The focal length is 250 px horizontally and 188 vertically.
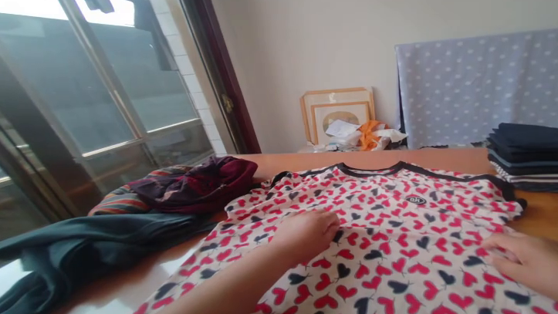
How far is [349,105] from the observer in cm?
147.4

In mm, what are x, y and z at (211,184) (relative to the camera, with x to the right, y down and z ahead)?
(-160, 87, 709)

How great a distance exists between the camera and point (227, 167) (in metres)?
0.732

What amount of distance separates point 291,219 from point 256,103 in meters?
1.430

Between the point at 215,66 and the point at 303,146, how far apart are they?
836 millimetres

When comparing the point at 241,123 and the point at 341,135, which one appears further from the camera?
the point at 241,123

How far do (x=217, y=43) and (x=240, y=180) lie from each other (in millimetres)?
1130

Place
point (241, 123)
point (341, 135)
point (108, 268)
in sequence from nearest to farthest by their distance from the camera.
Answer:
point (108, 268) → point (341, 135) → point (241, 123)

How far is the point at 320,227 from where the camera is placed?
40.6cm

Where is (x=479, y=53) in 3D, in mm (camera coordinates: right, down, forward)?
(931, -650, 911)

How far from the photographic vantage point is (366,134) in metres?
1.331

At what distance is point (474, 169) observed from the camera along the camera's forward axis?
56.7 centimetres

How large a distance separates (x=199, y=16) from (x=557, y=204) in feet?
5.438

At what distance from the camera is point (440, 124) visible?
1174mm

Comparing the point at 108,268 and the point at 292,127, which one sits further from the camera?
the point at 292,127

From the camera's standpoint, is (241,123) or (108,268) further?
(241,123)

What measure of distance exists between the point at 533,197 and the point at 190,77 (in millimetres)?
1710

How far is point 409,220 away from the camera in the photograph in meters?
0.452

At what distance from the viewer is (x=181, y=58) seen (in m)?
1.490

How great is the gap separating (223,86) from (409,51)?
3.369 feet

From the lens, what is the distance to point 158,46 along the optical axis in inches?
96.06

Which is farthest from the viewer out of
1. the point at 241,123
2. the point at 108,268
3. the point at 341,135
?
the point at 241,123

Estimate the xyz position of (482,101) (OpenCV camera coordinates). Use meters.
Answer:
(1.056, -0.382, 1.040)
